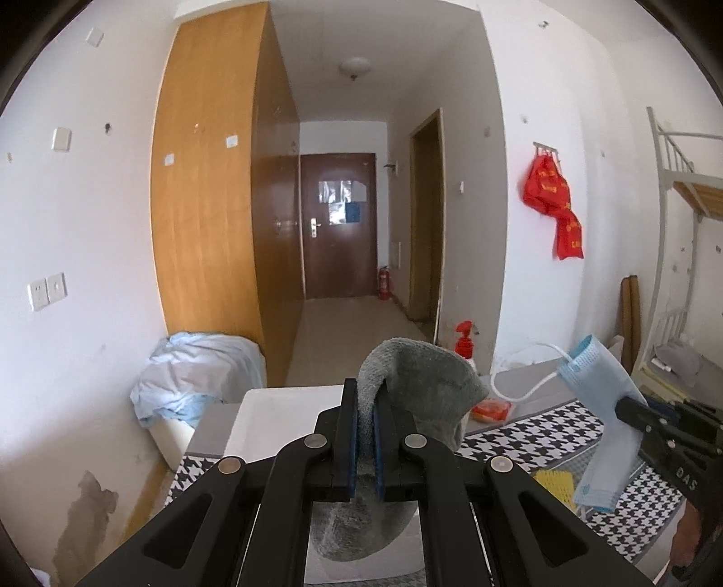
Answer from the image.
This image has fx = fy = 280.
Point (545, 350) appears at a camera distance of 1553 millimeters.
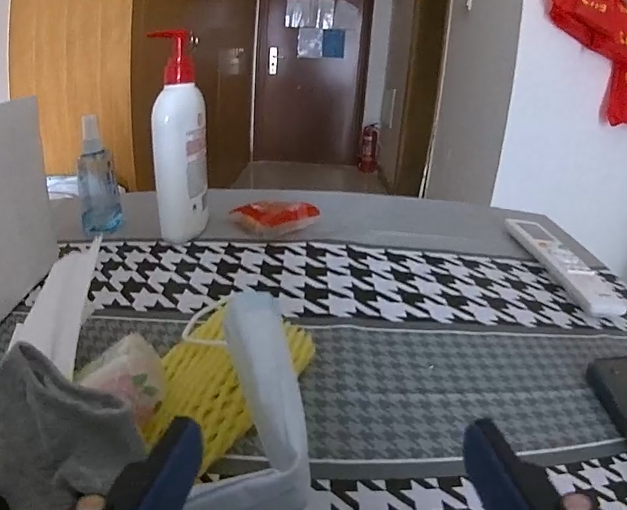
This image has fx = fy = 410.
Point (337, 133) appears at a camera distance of 3762 millimeters.
